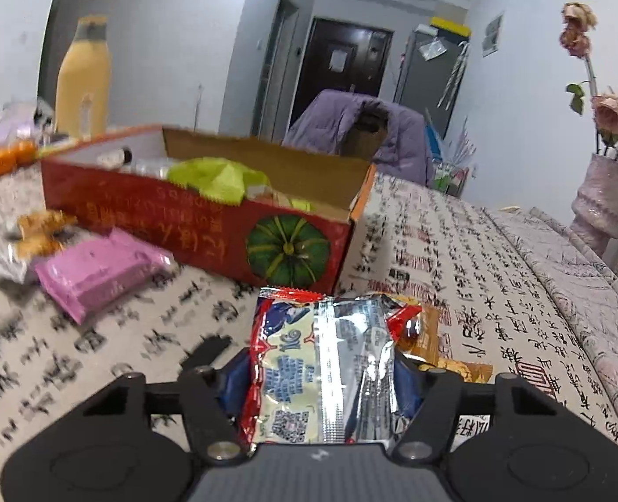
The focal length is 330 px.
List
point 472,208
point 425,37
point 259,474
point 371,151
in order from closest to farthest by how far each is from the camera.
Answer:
1. point 259,474
2. point 472,208
3. point 371,151
4. point 425,37

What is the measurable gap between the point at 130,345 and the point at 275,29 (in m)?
4.063

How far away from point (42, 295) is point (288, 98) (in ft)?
15.762

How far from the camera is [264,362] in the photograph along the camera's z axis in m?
0.128

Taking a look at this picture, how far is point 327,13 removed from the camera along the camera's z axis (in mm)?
3881

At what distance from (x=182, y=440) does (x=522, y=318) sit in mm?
322

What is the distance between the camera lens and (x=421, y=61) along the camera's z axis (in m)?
2.561

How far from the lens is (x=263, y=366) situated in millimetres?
126

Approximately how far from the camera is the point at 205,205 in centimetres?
22.1

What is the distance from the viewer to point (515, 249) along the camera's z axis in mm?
479

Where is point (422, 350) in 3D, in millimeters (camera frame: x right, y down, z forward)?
(63, 55, 169)

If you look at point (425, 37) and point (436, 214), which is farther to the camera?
point (425, 37)

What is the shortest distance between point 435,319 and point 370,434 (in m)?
0.126

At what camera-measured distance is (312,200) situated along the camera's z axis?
1.445 feet

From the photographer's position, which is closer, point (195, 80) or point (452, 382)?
point (452, 382)

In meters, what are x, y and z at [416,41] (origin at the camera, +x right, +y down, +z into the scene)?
(0.971, -1.992, 2.488)

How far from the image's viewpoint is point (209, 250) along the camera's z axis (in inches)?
9.45

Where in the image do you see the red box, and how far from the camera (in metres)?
(215, 220), 0.225 metres
